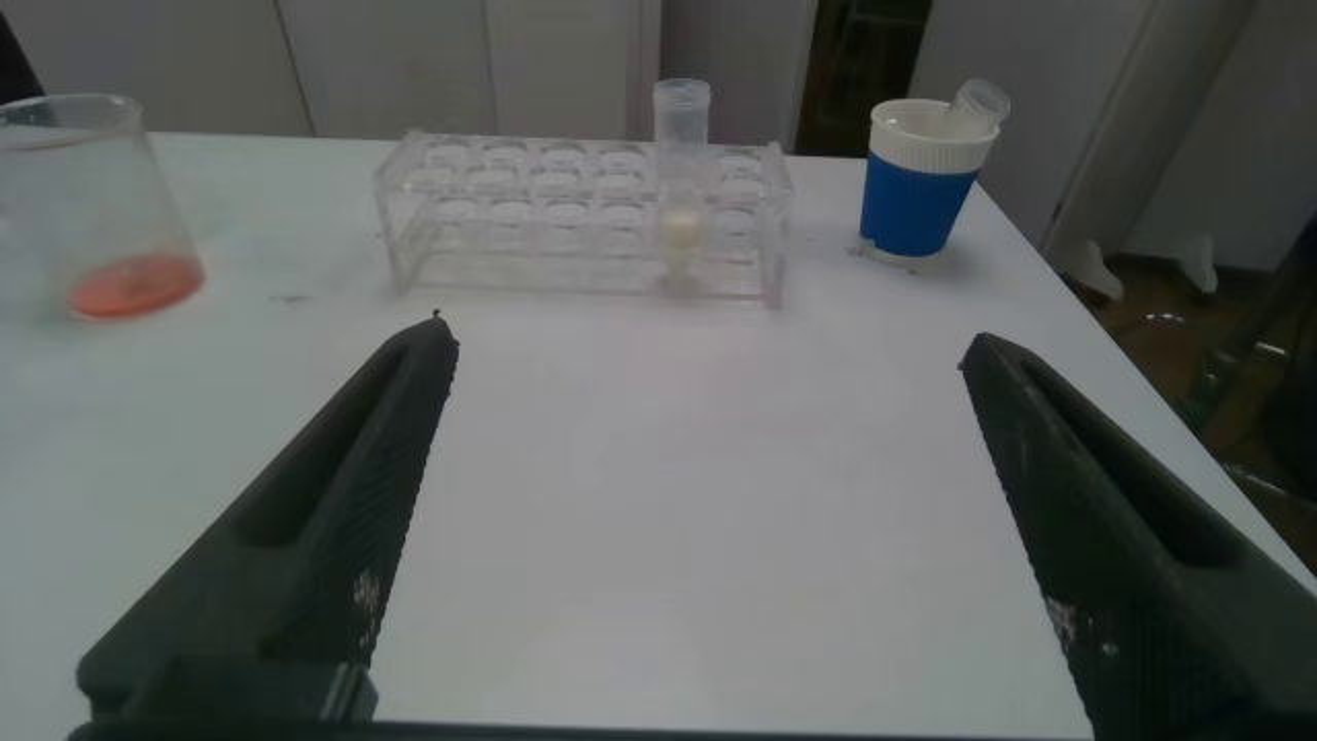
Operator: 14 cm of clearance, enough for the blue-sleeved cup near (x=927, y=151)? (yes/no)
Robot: Yes.
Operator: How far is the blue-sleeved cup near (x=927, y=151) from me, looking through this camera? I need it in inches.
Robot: 15.7
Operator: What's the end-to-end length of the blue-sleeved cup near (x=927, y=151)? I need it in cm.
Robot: 10.2
